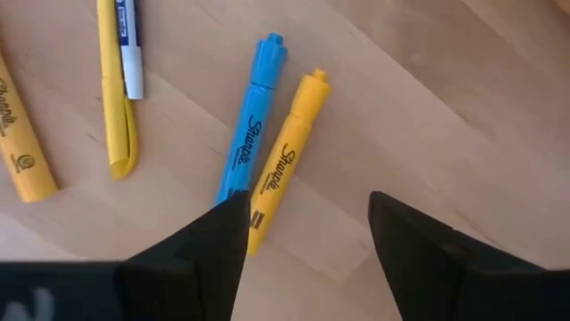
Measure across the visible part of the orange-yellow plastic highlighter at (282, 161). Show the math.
Physical span ≈ 1.7 cm
Edges: (269, 155), (296, 167)
Span in the image = sqrt((296 - 269)^2 + (167 - 155)^2) = 30 px
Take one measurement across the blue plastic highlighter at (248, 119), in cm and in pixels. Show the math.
Physical span ≈ 1.6 cm
Edges: (238, 117), (264, 124)
Span in the image = sqrt((264 - 238)^2 + (124 - 117)^2) = 27 px
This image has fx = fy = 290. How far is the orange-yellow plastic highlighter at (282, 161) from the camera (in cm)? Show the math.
Depth = focal length * physical span / span in the image = 290 * 1.7 / 30 = 16.4 cm
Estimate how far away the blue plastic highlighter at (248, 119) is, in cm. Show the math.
Depth = focal length * physical span / span in the image = 290 * 1.6 / 27 = 17.2 cm
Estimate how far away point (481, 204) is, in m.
0.19
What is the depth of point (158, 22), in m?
0.17
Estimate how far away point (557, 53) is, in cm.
16.8
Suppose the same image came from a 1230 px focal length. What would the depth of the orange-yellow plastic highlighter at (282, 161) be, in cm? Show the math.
Depth = focal length * physical span / span in the image = 1230 * 1.7 / 30 = 69.7 cm
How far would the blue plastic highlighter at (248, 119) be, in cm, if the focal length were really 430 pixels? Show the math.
Depth = focal length * physical span / span in the image = 430 * 1.6 / 27 = 25.5 cm
